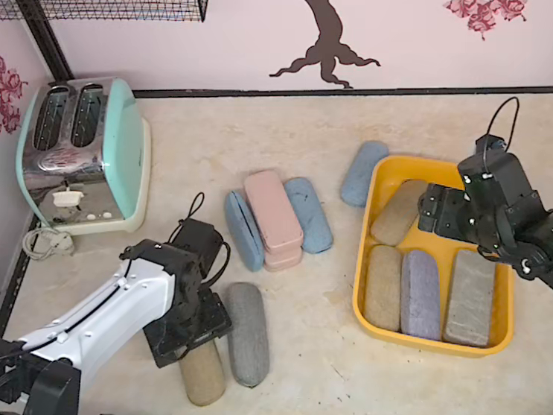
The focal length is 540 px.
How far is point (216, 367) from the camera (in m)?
0.829
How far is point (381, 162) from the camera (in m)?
1.027
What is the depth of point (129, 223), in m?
0.984
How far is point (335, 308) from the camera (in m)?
0.915
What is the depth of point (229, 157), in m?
1.129
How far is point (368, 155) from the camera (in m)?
1.089
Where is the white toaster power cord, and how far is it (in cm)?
(39, 244), 99.0 cm
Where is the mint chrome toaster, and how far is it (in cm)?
(82, 147), 89.6 cm
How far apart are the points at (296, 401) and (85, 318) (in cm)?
43.4
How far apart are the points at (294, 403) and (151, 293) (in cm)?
36.7
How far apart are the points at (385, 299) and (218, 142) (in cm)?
49.1
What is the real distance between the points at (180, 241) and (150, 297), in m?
0.148
